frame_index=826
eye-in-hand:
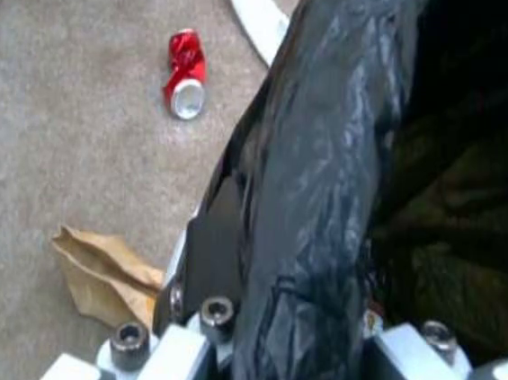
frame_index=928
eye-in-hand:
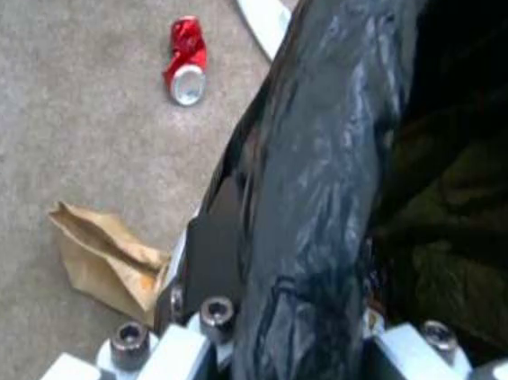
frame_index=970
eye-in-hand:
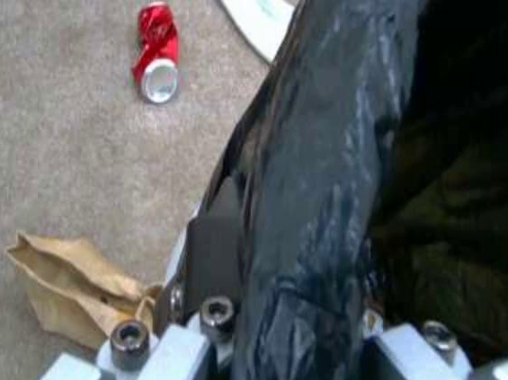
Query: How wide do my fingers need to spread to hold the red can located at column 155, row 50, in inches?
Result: ~2.2 inches
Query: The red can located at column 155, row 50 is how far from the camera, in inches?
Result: ~24.3 inches
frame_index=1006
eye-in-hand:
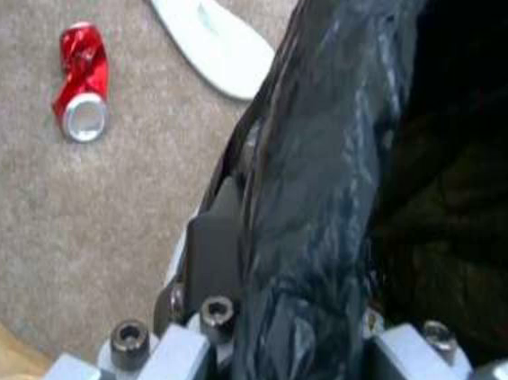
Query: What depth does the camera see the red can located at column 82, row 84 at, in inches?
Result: ~21.2 inches
